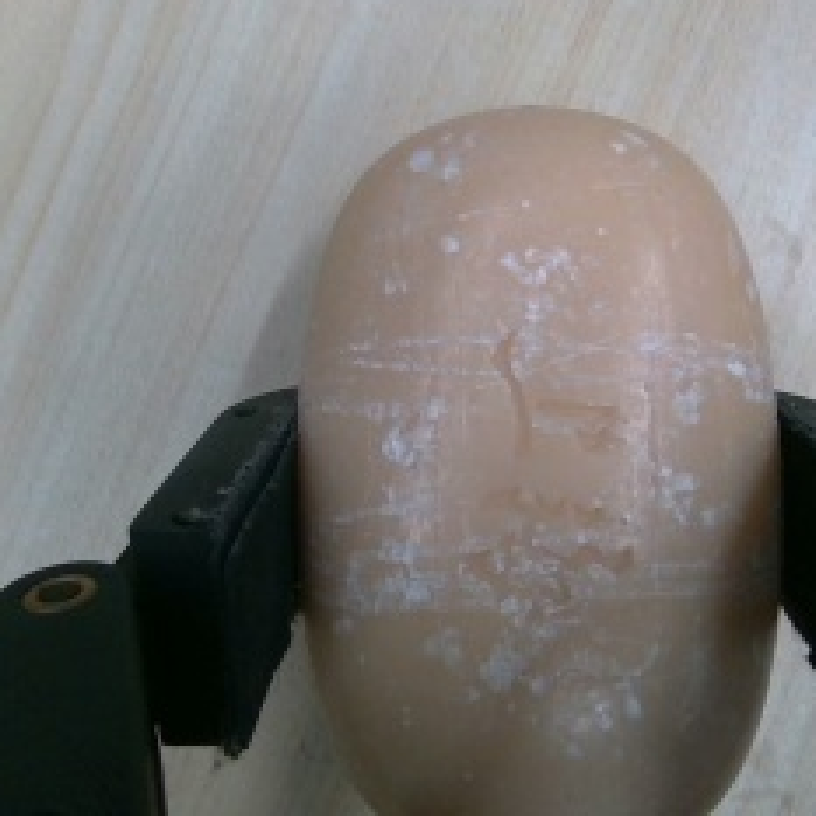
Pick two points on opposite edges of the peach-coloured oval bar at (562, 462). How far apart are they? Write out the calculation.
Actual size: about 5.1 cm
Opposite edges: (302, 462), (775, 462)
Apparent size = 775 - 302 = 473 px
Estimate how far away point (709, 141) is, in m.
0.125
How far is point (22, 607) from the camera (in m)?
0.063
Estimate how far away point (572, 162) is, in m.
0.082
